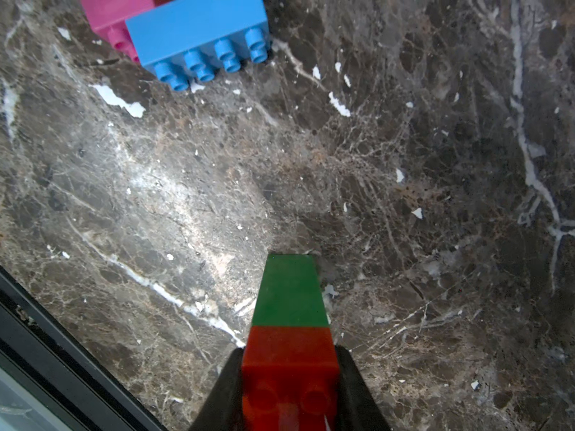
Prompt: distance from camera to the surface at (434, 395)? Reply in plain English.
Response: Seen from the camera, the surface at (434, 395) lies at a depth of 7.7 in.

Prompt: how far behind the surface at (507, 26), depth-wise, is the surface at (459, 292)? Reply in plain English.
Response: Relative to the camera, the surface at (459, 292) is deeper than the surface at (507, 26) by 1.3 in.

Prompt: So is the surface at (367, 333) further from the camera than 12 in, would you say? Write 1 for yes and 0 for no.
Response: 0

